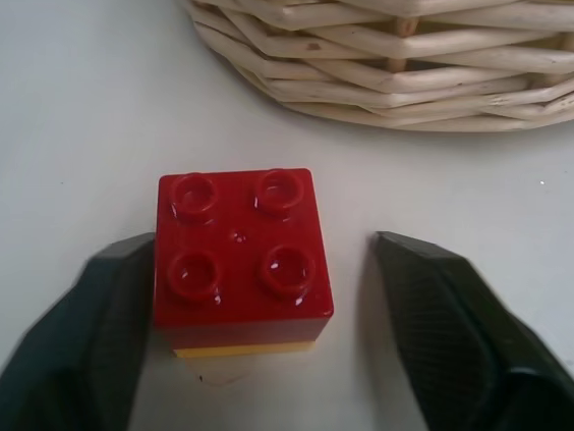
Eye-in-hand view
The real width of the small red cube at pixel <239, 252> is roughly 3.3 cm.
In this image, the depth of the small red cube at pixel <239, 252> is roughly 7.8 cm.
